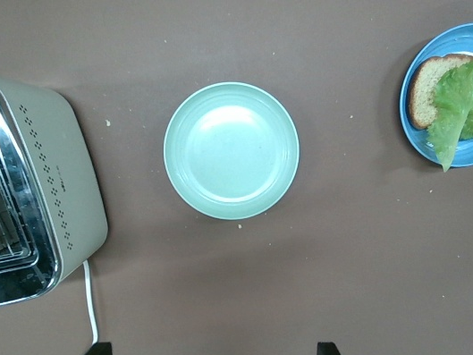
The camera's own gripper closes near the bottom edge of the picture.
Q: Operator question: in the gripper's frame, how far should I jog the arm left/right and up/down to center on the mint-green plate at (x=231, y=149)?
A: The gripper should go 0.1 centimetres left and 13.4 centimetres up.
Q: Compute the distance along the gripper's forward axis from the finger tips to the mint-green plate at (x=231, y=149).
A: Around 37.2 centimetres forward.
